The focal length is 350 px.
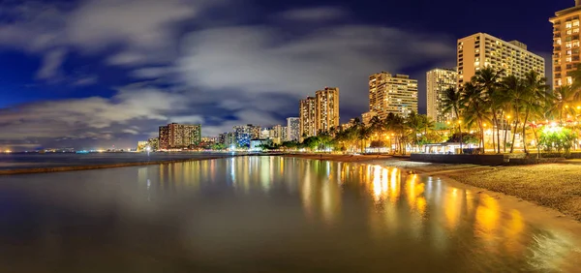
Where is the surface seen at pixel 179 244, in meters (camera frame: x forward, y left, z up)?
(11.95, 3.81, -3.71)

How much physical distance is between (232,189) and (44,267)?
1888 centimetres

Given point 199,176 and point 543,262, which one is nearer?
point 543,262

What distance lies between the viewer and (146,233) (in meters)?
13.7

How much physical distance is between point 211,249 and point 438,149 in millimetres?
65285

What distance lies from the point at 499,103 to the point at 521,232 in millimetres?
39229

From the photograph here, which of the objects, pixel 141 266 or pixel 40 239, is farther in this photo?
pixel 40 239

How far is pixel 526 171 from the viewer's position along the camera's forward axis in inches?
1105

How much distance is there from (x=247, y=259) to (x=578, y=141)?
82.7m

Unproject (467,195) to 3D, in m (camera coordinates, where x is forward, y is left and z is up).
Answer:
(20.94, -10.63, -3.52)

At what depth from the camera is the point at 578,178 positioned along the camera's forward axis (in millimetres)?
21094

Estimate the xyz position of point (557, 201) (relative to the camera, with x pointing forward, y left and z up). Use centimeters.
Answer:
(1608, -1232, -302)

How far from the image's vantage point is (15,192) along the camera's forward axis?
28453mm

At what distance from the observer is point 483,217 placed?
47.4 ft

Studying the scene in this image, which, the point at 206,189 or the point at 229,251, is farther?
the point at 206,189

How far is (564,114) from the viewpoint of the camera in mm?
71625

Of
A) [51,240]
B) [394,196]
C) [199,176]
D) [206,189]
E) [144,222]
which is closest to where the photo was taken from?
[51,240]

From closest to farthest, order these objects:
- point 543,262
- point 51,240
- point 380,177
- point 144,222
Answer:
point 543,262 → point 51,240 → point 144,222 → point 380,177

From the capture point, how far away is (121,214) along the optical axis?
1781 centimetres

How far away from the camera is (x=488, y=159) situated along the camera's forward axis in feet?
123

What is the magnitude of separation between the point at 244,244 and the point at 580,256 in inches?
375

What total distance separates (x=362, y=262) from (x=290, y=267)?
2.01 m

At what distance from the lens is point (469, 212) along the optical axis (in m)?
15.7
